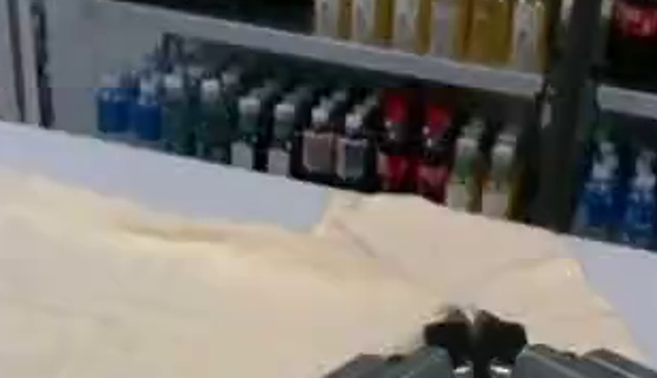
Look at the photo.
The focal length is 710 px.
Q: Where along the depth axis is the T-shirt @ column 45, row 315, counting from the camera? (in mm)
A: Roughly 400 millimetres.
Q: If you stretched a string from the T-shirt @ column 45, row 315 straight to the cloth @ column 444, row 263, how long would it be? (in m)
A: Just about 0.233 metres.
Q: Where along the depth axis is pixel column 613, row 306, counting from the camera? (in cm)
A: Approximately 42.5 centimetres.
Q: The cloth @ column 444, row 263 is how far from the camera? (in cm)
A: The depth is 46.7 centimetres.
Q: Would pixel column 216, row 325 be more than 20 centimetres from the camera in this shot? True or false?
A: true
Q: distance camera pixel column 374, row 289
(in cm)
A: Its depth is about 43.1 centimetres.
